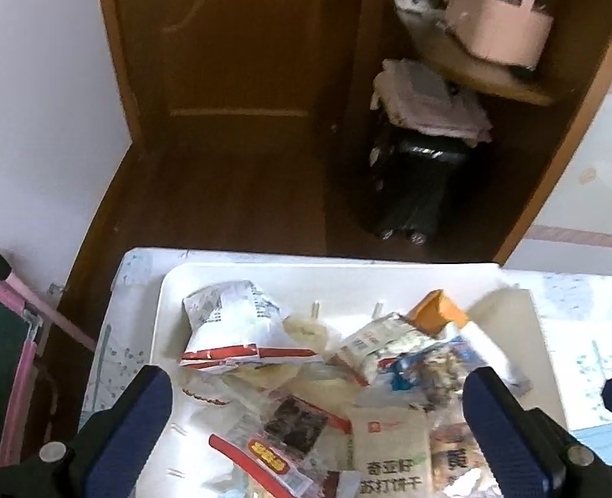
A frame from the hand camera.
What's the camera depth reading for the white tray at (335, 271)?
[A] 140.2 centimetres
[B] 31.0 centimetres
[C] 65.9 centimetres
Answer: [B]
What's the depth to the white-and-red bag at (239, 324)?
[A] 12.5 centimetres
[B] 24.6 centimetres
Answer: [B]
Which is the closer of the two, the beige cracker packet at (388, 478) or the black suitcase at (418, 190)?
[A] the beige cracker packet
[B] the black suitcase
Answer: [A]
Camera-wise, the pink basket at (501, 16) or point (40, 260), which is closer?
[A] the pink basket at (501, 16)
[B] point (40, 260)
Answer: [A]
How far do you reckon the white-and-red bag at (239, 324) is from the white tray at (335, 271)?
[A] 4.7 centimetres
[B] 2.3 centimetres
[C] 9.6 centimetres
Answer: [C]
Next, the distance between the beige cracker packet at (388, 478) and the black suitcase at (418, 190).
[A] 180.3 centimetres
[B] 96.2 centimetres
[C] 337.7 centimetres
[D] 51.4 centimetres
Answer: [B]
